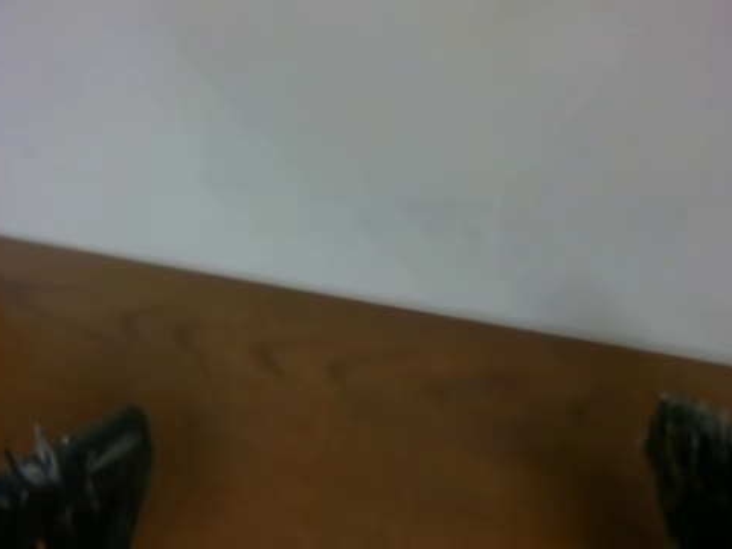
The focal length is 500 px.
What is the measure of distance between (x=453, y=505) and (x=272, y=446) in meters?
0.177

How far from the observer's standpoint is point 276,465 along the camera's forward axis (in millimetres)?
456

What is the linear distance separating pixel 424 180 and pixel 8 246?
2.454ft

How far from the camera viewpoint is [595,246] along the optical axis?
17.29 inches

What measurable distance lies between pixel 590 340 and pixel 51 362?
620 millimetres

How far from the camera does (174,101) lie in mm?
518

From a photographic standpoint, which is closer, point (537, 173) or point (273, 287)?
point (537, 173)

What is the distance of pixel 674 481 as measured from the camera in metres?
0.084

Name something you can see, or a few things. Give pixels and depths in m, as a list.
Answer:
- white wall (410, 153): 0.452 m

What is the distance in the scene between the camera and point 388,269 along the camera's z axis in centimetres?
55.0

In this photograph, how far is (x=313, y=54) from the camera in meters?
0.430

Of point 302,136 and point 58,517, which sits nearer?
point 58,517

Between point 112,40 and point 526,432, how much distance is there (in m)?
0.553

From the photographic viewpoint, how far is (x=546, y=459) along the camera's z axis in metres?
0.422

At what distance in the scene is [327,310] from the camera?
612 millimetres

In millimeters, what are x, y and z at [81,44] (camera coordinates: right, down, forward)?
(-293, -237, 521)

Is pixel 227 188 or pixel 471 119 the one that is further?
pixel 227 188

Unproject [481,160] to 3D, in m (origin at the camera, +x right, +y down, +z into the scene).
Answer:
(0.102, -0.100, 0.430)
